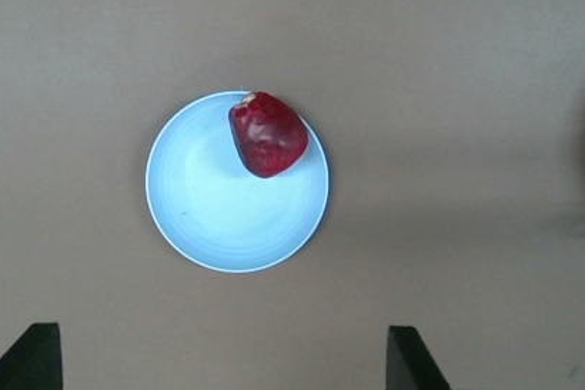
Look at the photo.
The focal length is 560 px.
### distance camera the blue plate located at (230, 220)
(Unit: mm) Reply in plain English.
626 millimeters from the camera.

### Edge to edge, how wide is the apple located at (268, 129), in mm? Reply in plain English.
It measures about 81 millimeters.

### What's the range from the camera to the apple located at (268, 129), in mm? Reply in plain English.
Close to 534 millimeters.

